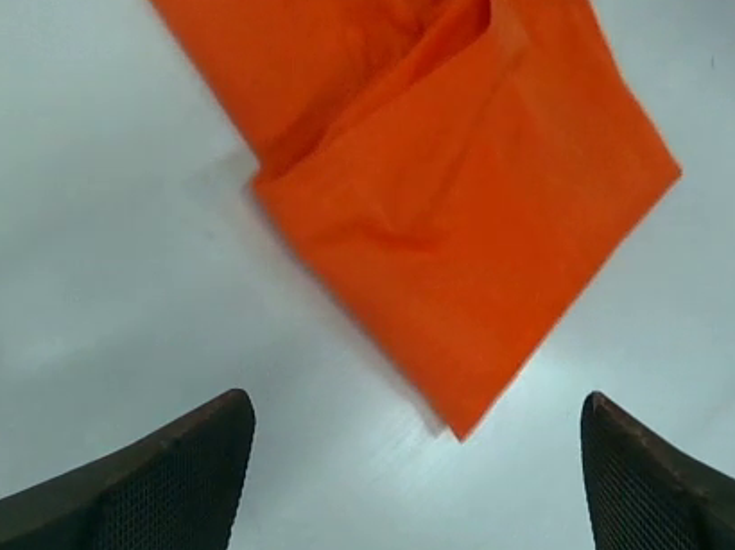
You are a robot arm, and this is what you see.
Determine how far the end effector tips are from the orange cloth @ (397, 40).
A: 0.03 meters B: 0.24 meters C: 0.12 meters D: 0.06 meters
Answer: B: 0.24 meters
